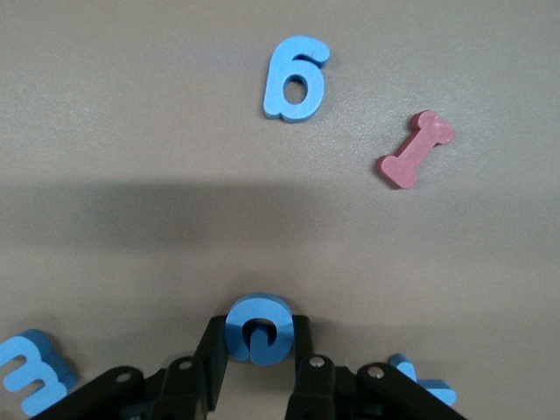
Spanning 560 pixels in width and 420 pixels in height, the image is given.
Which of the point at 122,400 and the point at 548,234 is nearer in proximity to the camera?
the point at 122,400

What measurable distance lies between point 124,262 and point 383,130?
0.129 meters

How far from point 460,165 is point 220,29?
0.118 meters

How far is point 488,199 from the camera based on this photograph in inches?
5.77

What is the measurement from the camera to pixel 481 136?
0.144 meters

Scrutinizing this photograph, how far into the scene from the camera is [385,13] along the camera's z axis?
13.9 cm

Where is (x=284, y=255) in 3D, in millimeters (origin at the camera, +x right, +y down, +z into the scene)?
(1, 19, 151)

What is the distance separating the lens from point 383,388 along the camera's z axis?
0.100 meters

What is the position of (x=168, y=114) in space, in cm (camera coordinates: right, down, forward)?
(-4.9, -4.2, 14.5)

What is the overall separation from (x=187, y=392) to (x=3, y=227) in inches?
4.79

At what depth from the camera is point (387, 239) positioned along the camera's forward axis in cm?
15.0

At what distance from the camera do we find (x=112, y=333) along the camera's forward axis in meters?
0.158

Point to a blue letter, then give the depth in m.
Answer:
(256, 329), 0.149 m

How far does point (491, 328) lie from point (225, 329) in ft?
0.396

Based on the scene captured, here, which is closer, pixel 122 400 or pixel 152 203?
pixel 122 400

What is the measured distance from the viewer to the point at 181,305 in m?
0.155

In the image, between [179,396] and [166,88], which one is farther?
[166,88]

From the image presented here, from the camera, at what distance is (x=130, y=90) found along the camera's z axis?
0.144 metres
